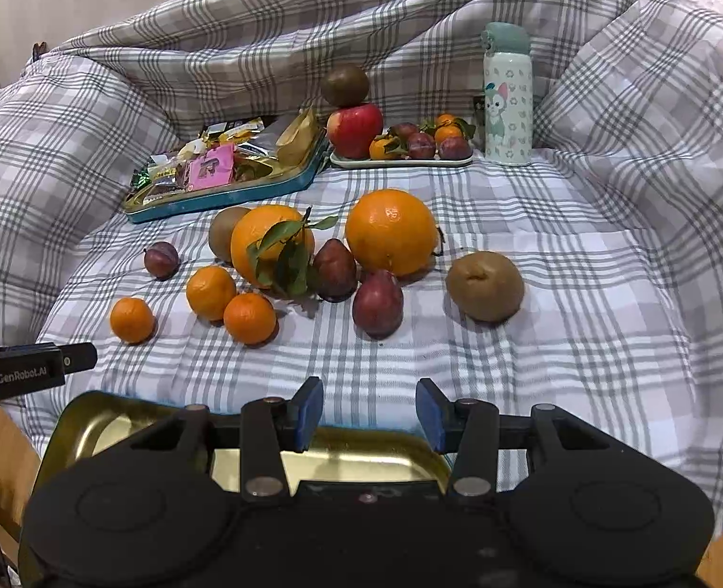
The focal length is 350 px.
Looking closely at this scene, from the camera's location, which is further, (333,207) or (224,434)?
(333,207)

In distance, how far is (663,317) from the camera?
0.210 meters

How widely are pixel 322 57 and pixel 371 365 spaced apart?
44.2 centimetres

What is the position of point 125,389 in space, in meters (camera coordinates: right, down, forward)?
(-0.197, 0.078, 0.240)

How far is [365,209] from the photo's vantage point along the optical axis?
26.4 centimetres

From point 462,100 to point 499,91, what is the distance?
11.7 centimetres

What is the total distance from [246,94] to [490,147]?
39.8 cm

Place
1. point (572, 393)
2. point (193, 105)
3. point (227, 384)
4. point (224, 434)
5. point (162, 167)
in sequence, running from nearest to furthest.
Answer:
point (224, 434) → point (572, 393) → point (227, 384) → point (162, 167) → point (193, 105)

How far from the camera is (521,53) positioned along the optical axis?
328 mm

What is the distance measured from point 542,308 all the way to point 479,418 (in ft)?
0.646

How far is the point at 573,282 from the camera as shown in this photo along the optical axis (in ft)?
0.850

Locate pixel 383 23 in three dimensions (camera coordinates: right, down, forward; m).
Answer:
(0.026, -0.367, 0.377)

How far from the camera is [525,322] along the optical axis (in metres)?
0.238

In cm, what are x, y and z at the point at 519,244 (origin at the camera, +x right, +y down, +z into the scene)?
(14.1, -4.5, 29.5)

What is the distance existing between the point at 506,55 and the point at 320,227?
32.9 centimetres

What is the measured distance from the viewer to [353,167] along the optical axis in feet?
1.451

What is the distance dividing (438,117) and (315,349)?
39.9 cm

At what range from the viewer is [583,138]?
1.119 ft

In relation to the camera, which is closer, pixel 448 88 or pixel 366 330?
pixel 366 330

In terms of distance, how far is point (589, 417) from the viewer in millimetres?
183

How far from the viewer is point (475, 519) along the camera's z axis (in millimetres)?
47

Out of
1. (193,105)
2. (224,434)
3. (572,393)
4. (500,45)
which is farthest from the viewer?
(193,105)

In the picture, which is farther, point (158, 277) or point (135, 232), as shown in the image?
point (135, 232)
